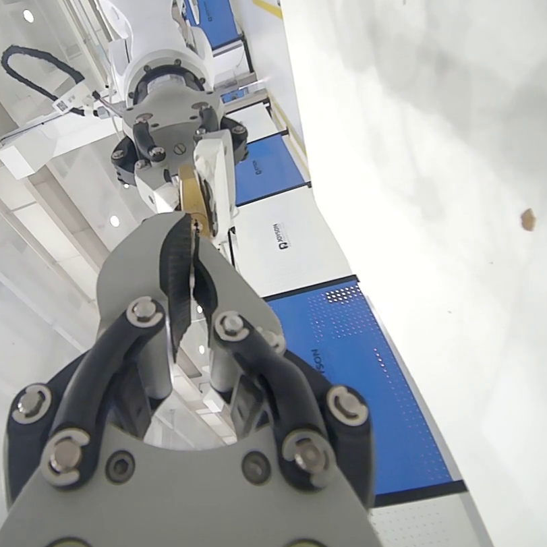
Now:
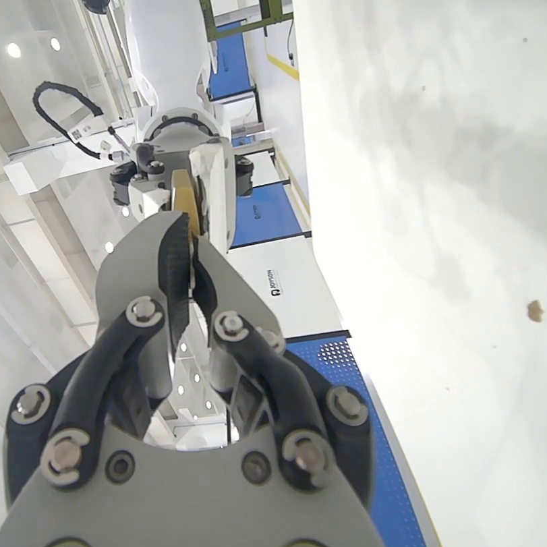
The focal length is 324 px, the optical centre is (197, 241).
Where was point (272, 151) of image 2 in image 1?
[267, 102]
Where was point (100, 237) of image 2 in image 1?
[104, 212]
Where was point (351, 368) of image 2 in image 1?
[363, 310]
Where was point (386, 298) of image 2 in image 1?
[386, 232]
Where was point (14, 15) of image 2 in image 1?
out of view
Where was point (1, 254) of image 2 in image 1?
[9, 240]
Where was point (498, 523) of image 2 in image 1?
[506, 434]
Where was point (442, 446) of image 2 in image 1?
[448, 368]
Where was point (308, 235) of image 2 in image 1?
[309, 185]
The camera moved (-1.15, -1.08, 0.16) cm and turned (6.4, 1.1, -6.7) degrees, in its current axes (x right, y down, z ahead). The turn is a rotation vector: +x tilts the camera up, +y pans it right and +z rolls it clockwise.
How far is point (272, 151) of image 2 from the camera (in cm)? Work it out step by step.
Same point in image 1: (267, 102)
Lens distortion: small
With the camera's turn undone = (267, 102) rotated by (-6.4, -1.1, 6.7) degrees = (271, 152)
Parallax in x = 271 - 272 = -1 px, too small to triangulate
Depth ≈ 555.5 cm
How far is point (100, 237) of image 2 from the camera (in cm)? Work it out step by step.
Same point in image 1: (104, 212)
Lens distortion: small
With the camera's turn undone = (104, 212) rotated by (-6.4, -1.1, 6.7) degrees = (100, 237)
Parallax in x = 100 - 100 = 0 px, too small to triangulate
Depth ≈ 495.8 cm
